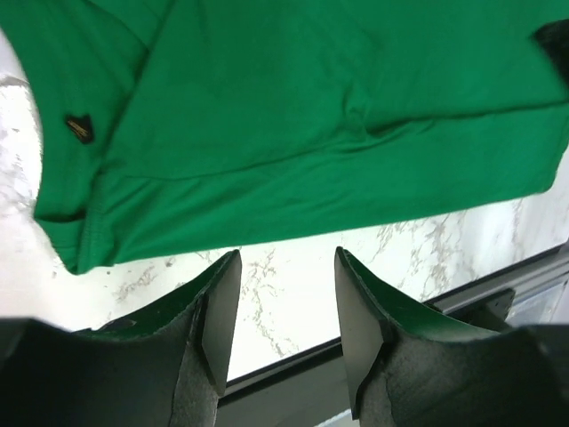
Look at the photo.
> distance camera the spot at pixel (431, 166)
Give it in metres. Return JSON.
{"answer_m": 0.378}
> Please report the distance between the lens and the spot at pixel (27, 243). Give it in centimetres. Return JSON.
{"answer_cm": 23.4}
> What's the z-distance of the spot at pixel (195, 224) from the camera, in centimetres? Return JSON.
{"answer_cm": 27.9}
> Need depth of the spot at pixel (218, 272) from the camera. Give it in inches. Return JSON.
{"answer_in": 4.5}
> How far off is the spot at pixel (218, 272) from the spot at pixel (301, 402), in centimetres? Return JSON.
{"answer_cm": 40.3}
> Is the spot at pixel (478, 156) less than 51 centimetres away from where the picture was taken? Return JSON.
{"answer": true}
